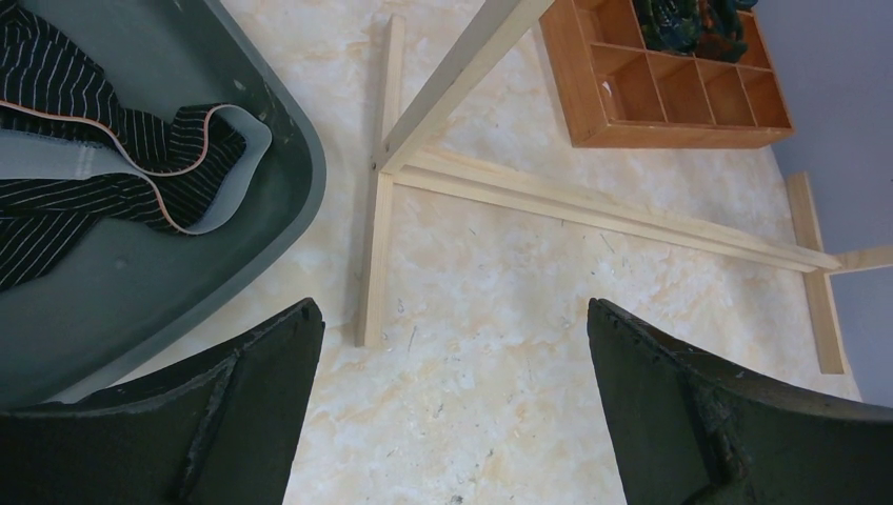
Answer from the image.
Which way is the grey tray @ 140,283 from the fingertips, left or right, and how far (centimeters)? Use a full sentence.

Centering the tool tip on the grey tray @ 140,283 calls for a sideways translation of 18.7 cm left.

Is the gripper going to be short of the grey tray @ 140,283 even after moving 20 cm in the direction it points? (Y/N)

N

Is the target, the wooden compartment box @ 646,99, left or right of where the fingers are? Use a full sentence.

With respect to the fingers, the wooden compartment box @ 646,99 is located on the right.

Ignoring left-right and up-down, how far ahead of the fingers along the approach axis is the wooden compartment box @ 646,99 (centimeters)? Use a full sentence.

Looking down the gripper's axis, the fingertips are behind the wooden compartment box @ 646,99 by 35.1 cm.

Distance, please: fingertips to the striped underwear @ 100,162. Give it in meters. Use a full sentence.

The distance from the fingertips to the striped underwear @ 100,162 is 0.211 m.

